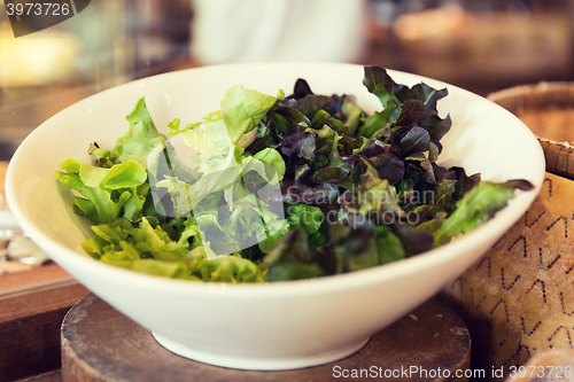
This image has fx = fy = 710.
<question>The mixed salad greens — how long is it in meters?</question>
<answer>0.283 metres</answer>
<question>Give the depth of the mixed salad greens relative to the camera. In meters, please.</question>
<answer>0.443 metres</answer>
